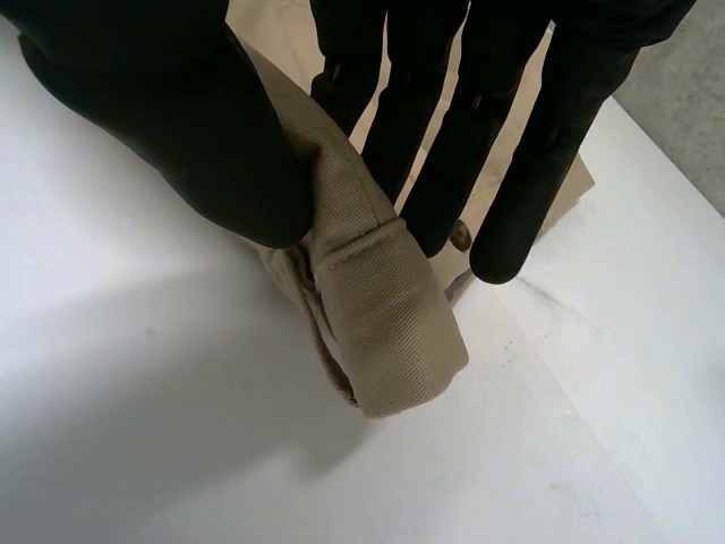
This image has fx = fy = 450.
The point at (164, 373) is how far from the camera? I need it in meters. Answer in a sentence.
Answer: Looking through the camera, the point at (164, 373) is about 0.150 meters away.
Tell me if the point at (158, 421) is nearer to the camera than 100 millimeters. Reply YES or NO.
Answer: NO.
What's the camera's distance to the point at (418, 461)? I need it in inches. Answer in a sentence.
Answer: In camera coordinates, the point at (418, 461) has a depth of 7.0 inches.
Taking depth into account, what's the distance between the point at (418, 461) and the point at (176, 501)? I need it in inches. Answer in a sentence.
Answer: The actual distance between the point at (418, 461) and the point at (176, 501) is close to 3.6 inches.
